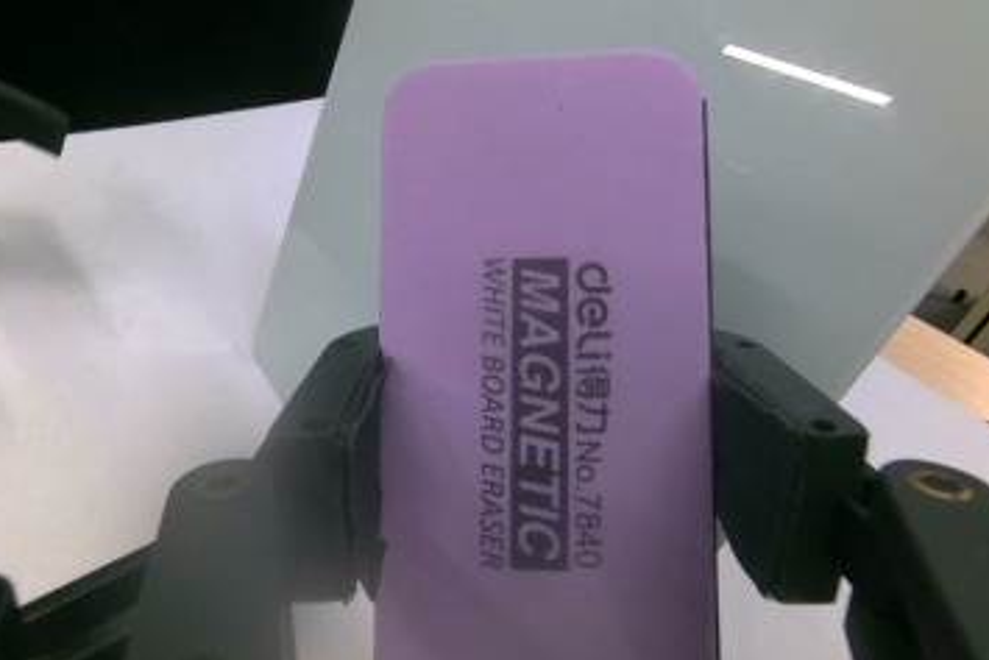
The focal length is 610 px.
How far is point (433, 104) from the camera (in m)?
0.09
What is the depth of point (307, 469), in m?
0.07
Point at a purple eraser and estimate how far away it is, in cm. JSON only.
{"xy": [547, 508], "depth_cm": 8.5}
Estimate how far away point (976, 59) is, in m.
0.11
